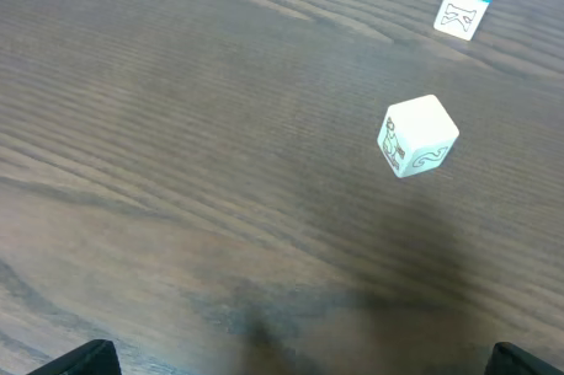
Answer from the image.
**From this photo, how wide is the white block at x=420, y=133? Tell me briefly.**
roughly 3.9 centimeters

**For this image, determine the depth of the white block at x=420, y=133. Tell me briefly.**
Maybe 20.8 centimeters.

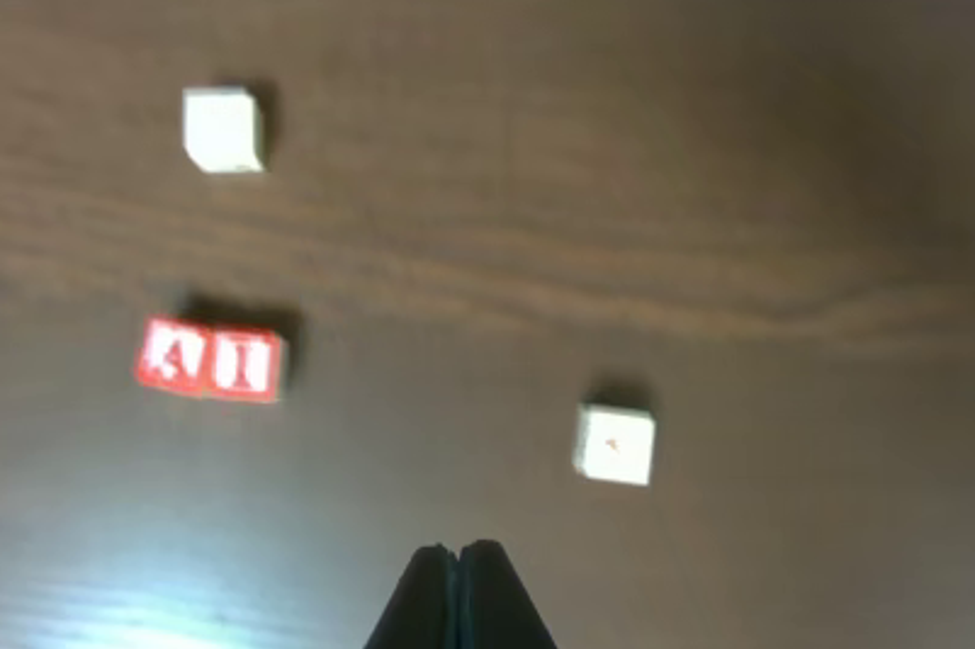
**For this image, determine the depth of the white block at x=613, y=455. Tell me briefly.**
Maybe 37.0 centimeters.

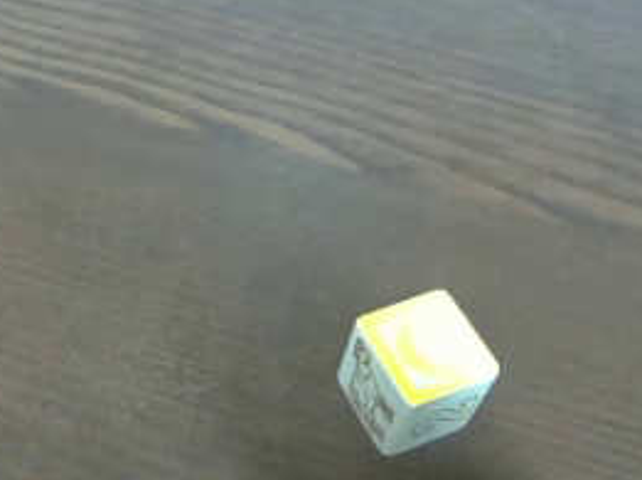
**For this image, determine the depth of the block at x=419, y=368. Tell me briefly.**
Maybe 20.8 centimeters.

